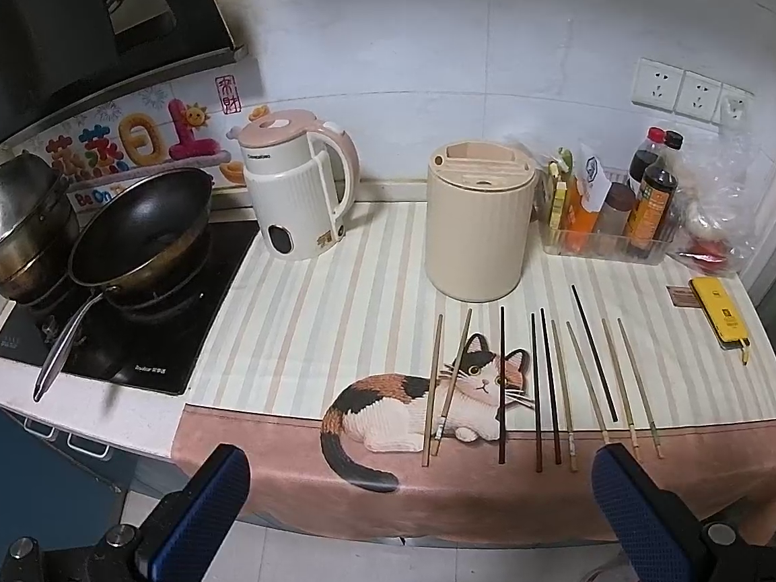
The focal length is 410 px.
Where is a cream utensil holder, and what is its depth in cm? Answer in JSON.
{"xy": [482, 185], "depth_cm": 45.0}
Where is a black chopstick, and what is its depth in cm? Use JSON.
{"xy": [571, 285], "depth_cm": 60.0}
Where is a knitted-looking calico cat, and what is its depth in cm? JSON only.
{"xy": [381, 410], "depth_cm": 48.2}
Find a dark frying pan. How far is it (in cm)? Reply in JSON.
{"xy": [141, 240], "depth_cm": 62.5}
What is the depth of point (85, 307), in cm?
42.6
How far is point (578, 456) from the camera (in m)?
0.437
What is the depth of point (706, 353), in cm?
51.3
